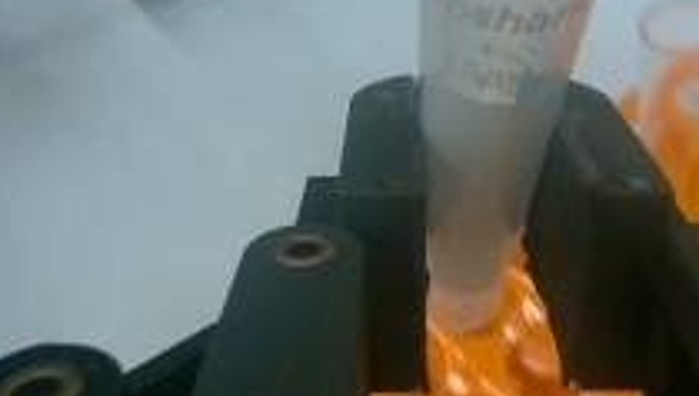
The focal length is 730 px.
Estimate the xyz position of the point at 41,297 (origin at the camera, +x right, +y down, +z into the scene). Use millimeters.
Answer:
(-104, 34, 262)

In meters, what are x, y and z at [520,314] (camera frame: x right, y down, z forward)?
(0.040, 0.027, 0.165)

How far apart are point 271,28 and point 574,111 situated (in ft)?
0.823

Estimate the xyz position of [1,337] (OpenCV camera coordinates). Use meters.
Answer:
(-0.114, 0.046, 0.256)

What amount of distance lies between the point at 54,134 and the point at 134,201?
0.060 meters

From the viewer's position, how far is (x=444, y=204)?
95mm

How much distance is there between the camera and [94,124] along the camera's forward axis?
310 mm

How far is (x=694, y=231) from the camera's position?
0.242 ft

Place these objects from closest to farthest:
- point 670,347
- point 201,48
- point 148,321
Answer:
point 670,347
point 148,321
point 201,48

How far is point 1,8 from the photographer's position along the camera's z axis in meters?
0.376

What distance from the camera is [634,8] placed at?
0.286m

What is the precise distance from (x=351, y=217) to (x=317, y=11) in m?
0.260

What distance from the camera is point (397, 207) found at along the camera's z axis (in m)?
0.079

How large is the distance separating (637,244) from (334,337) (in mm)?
35

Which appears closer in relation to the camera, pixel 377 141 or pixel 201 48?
pixel 377 141

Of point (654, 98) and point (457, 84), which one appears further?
point (654, 98)

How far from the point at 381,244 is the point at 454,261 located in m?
0.025

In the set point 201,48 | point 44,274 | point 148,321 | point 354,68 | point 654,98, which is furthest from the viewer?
point 201,48

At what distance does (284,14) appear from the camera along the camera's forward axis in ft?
1.077

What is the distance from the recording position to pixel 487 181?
0.290ft

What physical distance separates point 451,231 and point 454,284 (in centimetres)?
1.3

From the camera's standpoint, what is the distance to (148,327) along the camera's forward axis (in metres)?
0.245

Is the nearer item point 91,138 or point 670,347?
point 670,347
